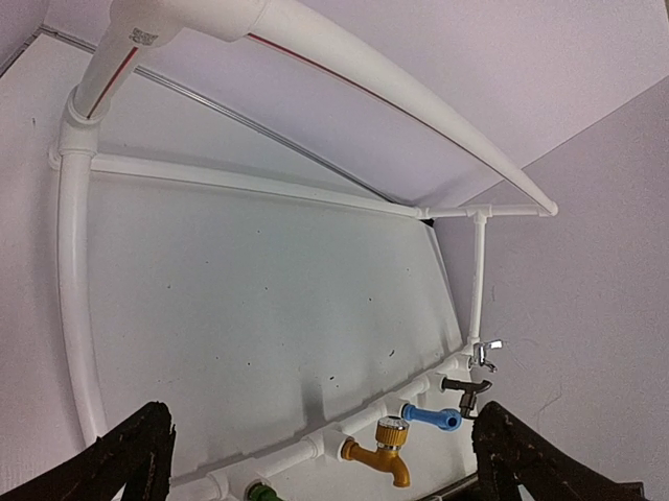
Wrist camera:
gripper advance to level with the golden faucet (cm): 15.7
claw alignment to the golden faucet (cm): 6.7 to the right, 29.7 down
